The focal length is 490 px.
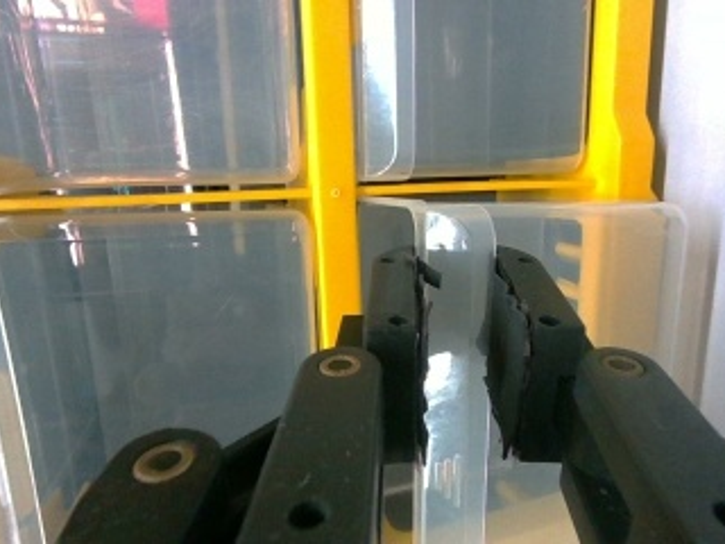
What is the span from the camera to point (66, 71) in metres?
0.119

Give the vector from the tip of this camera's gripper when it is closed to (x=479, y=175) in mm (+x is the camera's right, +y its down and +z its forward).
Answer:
(17, -37, 38)

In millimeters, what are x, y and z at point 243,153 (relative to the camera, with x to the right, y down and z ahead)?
(-31, -31, 133)

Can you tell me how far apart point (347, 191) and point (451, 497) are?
81 millimetres

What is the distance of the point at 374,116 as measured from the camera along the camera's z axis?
0.133 m

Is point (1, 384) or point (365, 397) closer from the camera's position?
point (365, 397)

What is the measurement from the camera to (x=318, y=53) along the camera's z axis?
0.420 ft

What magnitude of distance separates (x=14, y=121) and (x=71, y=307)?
4.4cm

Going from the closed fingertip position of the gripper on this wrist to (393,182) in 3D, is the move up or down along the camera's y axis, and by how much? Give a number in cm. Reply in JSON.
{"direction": "up", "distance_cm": 3.3}

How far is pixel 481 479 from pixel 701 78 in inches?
5.46

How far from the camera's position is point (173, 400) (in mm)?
139

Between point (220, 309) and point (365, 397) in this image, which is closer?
point (365, 397)

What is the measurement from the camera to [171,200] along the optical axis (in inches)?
5.08

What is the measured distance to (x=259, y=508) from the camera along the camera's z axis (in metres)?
0.050

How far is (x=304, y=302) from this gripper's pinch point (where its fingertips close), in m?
0.048

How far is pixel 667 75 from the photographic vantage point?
153 millimetres

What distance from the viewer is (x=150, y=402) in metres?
0.138

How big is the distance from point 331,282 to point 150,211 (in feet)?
0.163

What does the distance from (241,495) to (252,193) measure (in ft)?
0.279

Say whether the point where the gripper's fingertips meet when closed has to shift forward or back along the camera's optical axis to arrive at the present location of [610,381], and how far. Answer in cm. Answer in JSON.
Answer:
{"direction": "back", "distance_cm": 4.7}

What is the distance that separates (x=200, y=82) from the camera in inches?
5.02

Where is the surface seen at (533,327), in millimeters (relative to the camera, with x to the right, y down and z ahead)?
(25, 8, 71)

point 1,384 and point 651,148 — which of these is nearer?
point 1,384

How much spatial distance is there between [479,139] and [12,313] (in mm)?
128

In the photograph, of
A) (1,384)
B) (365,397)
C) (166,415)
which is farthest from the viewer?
(166,415)

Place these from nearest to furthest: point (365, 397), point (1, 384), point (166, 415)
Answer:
point (365, 397) < point (1, 384) < point (166, 415)

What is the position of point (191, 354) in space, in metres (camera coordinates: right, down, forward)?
(-0.046, 0.023, 0.138)
